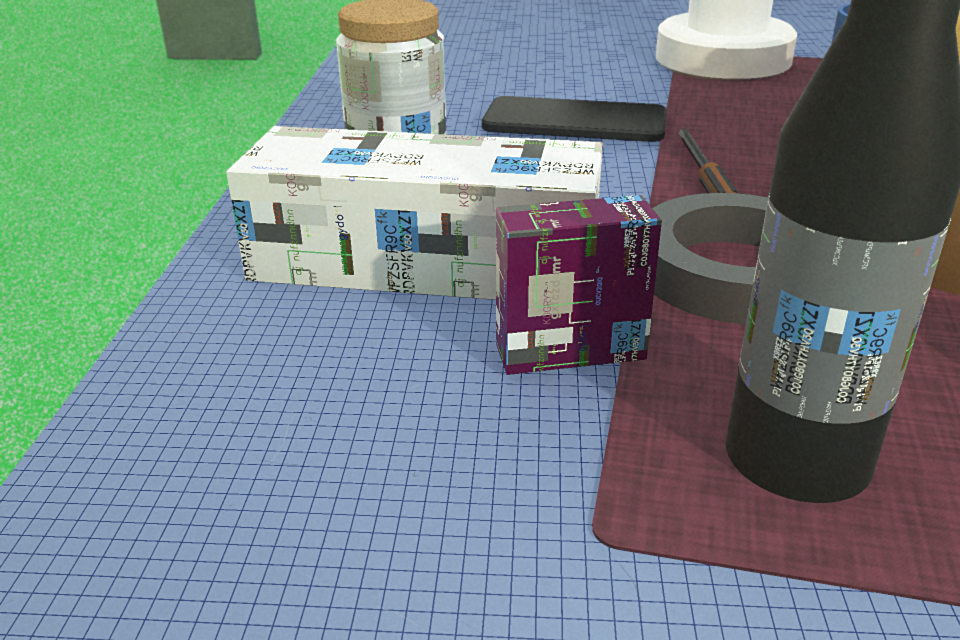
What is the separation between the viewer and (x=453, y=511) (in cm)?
34.8

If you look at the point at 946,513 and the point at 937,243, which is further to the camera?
the point at 946,513

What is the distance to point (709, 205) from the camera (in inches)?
20.70

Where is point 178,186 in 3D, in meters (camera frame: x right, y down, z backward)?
(-0.791, -0.350, -2.315)

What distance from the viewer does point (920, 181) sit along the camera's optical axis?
0.276 metres

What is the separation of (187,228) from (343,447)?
6.090ft

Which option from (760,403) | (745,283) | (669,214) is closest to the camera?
(760,403)

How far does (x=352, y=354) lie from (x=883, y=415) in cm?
24.3

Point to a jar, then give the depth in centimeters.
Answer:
[392,67], 59.0 centimeters

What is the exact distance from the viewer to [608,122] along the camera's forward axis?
2.280ft

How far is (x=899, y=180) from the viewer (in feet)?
0.903

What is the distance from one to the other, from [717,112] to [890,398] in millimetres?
458

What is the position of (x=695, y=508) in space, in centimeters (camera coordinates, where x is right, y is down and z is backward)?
(8.5, 7.4, -34.6)

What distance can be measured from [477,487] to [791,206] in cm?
16.3

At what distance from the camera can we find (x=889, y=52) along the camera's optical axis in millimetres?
268

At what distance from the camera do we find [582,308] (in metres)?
0.409

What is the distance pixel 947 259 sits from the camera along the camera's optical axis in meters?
0.476

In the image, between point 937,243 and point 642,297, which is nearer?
point 937,243
